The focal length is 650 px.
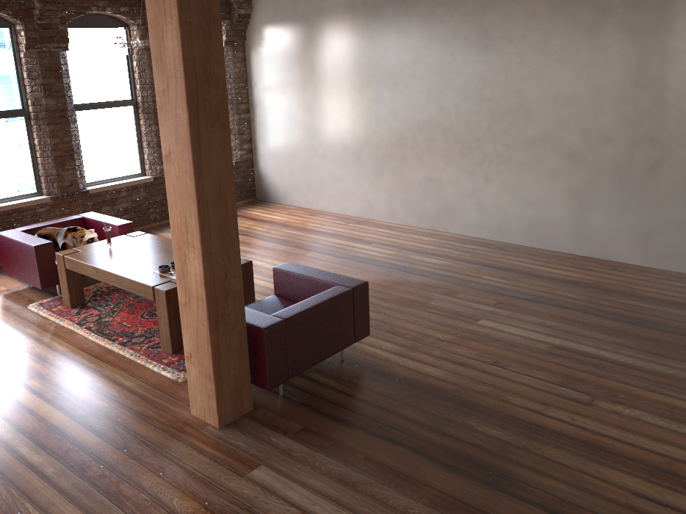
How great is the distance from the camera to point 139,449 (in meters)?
3.98

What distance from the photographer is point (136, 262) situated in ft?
18.7

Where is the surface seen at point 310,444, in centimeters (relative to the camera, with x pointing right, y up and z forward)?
(-20, -113, 396)

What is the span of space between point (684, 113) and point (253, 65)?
19.9ft

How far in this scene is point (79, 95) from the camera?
321 inches

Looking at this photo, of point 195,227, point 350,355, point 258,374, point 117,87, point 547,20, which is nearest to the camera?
point 195,227

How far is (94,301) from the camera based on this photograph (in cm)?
633

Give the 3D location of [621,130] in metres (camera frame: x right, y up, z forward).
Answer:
(2.83, 1.29, 6.57)

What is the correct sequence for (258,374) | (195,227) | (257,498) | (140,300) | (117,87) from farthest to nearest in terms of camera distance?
(117,87)
(140,300)
(258,374)
(195,227)
(257,498)

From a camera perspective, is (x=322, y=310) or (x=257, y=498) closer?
(x=257, y=498)

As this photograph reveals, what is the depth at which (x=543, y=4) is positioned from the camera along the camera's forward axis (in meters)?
6.73

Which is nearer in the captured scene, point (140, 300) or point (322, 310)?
point (322, 310)

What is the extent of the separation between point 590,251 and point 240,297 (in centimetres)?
452

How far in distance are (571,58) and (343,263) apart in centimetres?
323

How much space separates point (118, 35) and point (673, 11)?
5.16 metres

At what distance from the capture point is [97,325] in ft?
18.9

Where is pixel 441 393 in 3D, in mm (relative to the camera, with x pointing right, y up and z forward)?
(673, -932, 4476)

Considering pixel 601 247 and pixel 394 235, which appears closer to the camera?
pixel 601 247

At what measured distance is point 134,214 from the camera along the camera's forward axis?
885cm

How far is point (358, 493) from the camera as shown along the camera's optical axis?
3525mm

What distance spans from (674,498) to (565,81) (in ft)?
15.3

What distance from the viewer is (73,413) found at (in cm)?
440

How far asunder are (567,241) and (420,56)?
282 centimetres
